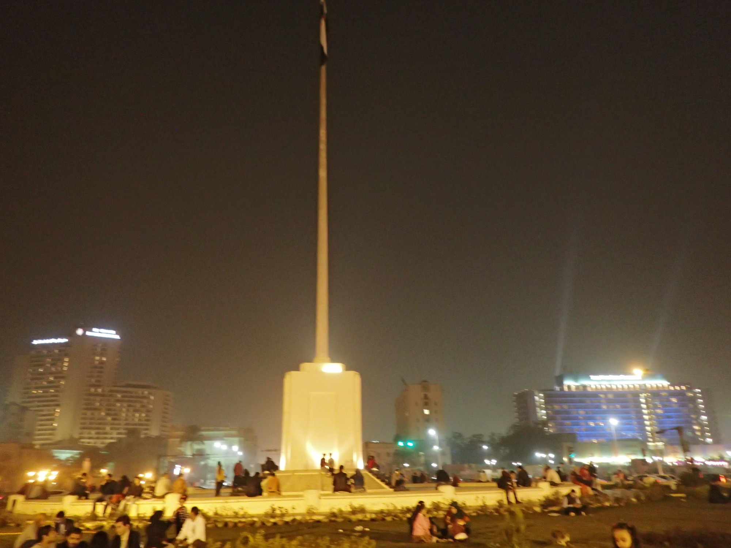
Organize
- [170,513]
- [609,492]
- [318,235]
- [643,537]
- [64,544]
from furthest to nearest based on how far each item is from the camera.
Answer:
[318,235], [609,492], [170,513], [643,537], [64,544]

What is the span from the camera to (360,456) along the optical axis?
23.1m

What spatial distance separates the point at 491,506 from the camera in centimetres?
1716

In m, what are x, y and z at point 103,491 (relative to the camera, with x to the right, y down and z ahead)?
(-7.79, 6.48, 16.72)

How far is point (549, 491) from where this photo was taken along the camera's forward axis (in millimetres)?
18625

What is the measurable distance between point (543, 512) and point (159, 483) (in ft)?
37.3

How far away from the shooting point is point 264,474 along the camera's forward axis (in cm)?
2012

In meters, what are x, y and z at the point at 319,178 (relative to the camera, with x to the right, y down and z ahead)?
(-2.24, -4.66, 27.42)

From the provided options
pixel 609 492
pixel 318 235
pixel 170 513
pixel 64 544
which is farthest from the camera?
pixel 318 235

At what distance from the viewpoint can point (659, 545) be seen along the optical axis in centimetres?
1130

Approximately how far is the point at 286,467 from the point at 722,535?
1528cm

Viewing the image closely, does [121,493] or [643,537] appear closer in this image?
[643,537]

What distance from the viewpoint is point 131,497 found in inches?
620

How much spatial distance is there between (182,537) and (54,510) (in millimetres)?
8257

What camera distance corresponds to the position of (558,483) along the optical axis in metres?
20.0

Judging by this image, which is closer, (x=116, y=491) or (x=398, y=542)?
(x=398, y=542)

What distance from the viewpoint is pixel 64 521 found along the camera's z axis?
11.3 m

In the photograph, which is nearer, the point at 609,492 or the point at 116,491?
the point at 116,491

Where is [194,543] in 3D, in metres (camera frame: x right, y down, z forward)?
(-3.18, 5.02, 10.45)

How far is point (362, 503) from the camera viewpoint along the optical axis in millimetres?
16562

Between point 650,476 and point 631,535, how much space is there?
20720 millimetres

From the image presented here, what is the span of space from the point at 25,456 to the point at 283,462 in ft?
162

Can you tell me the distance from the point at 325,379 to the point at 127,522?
1394 centimetres
